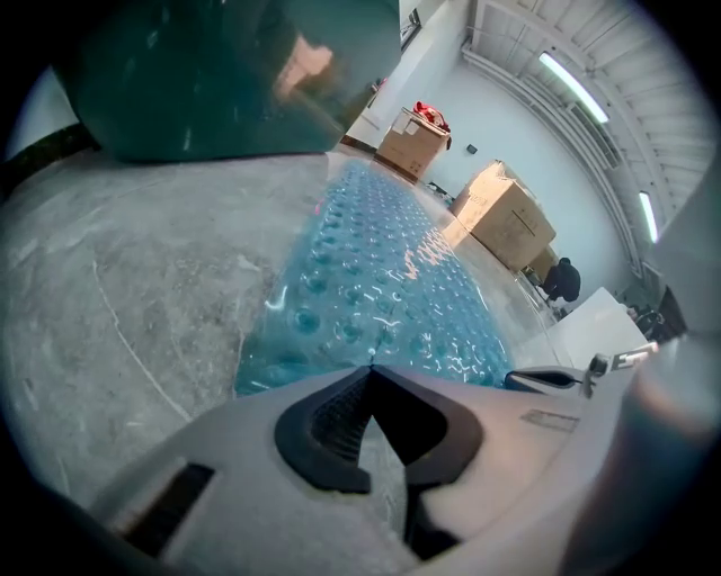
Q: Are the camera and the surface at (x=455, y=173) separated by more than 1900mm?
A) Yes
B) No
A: A)
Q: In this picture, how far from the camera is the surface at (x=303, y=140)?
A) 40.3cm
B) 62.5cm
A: A)
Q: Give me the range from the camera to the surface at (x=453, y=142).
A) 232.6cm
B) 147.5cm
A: A)
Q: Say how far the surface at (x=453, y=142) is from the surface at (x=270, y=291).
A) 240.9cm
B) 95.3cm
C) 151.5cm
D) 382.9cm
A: D)
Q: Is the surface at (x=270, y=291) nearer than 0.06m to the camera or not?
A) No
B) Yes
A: A)
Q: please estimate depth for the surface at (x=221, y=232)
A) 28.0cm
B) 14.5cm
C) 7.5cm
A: B)
